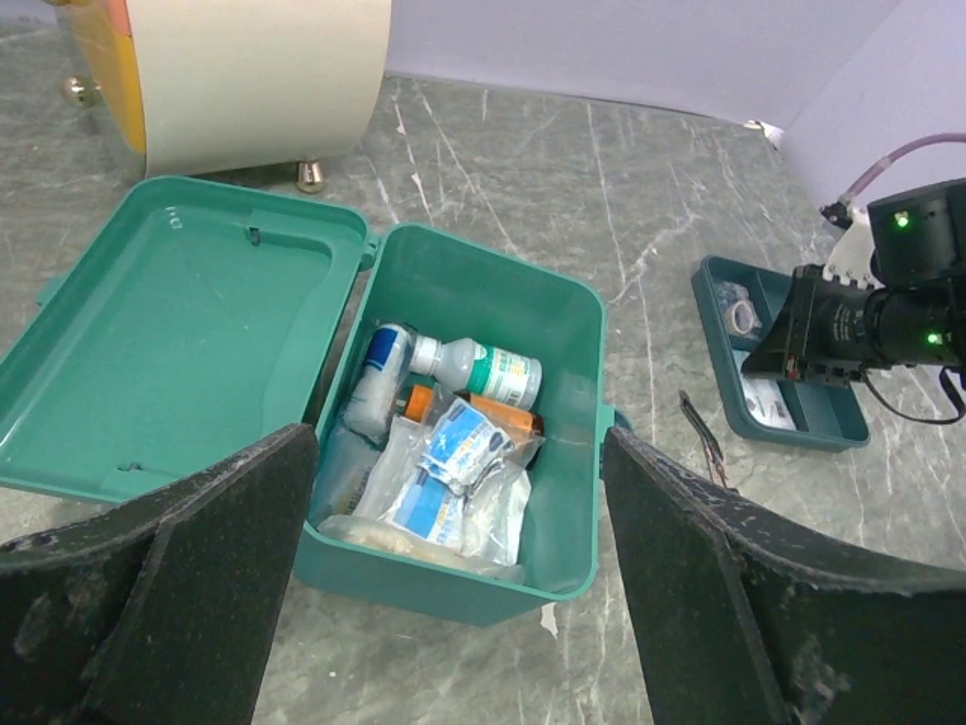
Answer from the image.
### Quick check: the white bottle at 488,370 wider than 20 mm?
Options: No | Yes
Yes

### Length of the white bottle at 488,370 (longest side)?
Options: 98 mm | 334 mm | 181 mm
98 mm

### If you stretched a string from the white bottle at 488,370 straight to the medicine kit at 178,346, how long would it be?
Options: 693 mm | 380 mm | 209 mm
209 mm

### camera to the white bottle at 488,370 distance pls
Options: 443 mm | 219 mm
443 mm

